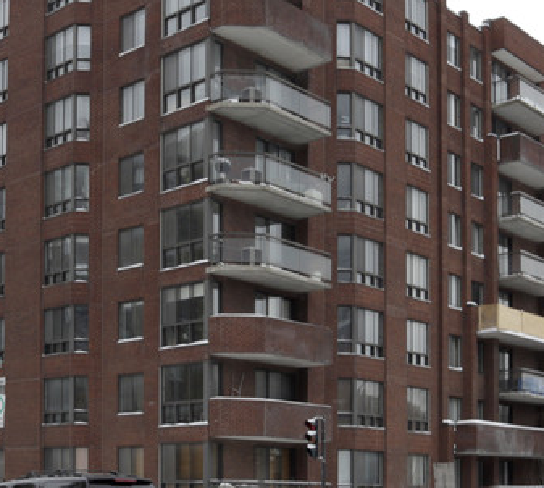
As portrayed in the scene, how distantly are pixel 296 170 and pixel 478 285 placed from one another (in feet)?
52.3

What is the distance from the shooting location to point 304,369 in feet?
153

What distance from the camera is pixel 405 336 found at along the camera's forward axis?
168 feet

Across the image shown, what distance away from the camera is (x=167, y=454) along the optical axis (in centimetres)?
4427

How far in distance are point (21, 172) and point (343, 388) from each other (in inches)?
613

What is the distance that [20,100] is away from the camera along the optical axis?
173ft

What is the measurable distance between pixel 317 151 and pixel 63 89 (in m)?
10.3

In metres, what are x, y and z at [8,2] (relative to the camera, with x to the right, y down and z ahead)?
(-10.92, -10.02, 54.29)

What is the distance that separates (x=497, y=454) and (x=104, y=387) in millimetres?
17309

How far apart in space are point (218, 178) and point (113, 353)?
8437 mm

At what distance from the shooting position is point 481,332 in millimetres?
55860

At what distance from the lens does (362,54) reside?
50.5 meters

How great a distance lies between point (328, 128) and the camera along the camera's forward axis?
46900mm

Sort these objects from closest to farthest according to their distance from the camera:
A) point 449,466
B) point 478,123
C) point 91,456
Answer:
1. point 449,466
2. point 91,456
3. point 478,123

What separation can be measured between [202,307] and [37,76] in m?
13.8

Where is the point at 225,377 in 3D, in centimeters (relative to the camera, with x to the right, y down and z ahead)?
(-155, 442, 4370)

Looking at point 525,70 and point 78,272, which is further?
point 525,70

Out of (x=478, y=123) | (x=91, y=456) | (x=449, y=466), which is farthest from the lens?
(x=478, y=123)

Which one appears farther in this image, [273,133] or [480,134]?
[480,134]

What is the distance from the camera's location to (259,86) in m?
44.0

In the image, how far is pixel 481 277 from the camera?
57861 mm

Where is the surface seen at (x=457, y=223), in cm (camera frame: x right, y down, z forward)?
(806, -88, 5656)

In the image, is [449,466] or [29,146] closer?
[449,466]
